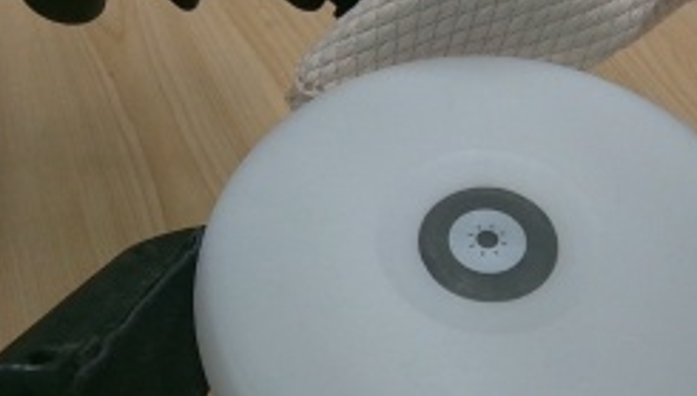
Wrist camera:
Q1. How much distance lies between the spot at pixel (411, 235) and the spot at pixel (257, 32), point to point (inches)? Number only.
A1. 10.5

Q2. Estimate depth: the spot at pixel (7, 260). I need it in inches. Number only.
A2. 9.8

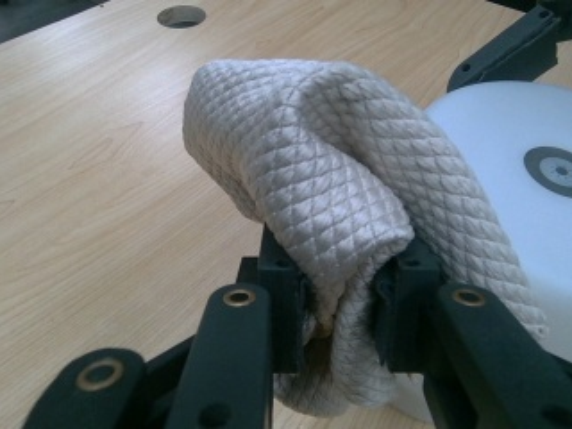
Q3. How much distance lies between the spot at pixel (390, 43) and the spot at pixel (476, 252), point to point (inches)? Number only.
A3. 13.7

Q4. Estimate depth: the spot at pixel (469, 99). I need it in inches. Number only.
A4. 4.7

